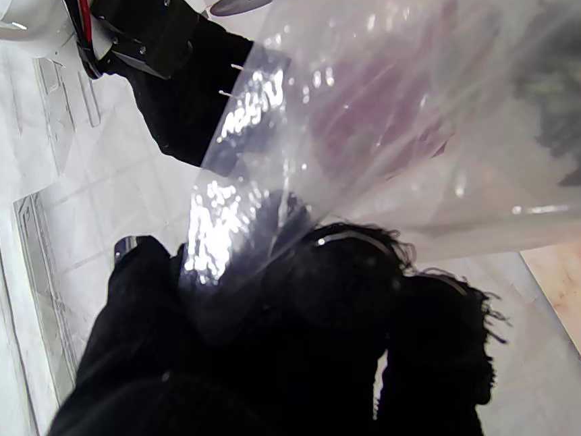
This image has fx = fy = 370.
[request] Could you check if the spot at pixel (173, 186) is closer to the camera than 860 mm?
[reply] yes
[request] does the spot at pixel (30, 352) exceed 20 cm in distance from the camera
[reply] yes
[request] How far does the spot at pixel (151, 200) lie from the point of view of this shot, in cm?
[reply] Approximately 55.3 cm.
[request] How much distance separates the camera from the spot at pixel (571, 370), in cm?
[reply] I'd say 47.3 cm.
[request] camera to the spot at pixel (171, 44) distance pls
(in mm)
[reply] I'd estimate 205 mm.
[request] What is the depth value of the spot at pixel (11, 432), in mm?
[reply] Roughly 511 mm.
